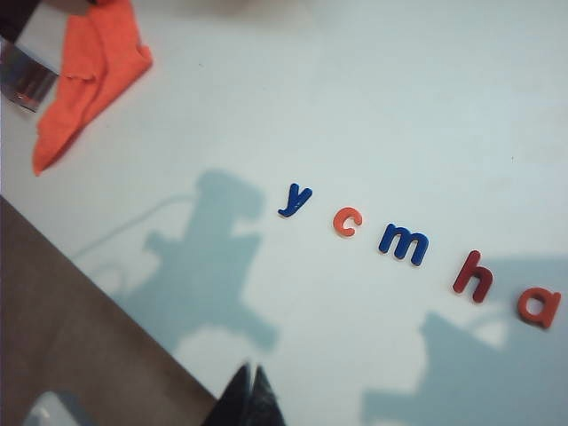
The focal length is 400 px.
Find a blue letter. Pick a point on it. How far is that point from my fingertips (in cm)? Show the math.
Where the fingertips would meet: pixel (251, 369), depth ≈ 9.6 cm
Blue letter: pixel (393, 231), depth ≈ 31.3 cm
Forward = object depth − fingertip depth = 31.3 − 9.6 = 21.7 cm
Right of the fingertips ≈ 9.0 cm
Down from the fingertips ≈ -2.2 cm
Distance = √(forward² + right² + down²) = √(21.7² + 9.0² + (-2.2)²) = 23.6 cm
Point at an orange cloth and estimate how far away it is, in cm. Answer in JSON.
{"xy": [105, 58], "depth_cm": 59.7}
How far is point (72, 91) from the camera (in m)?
0.597
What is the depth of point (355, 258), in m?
0.325
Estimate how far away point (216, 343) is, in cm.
36.3
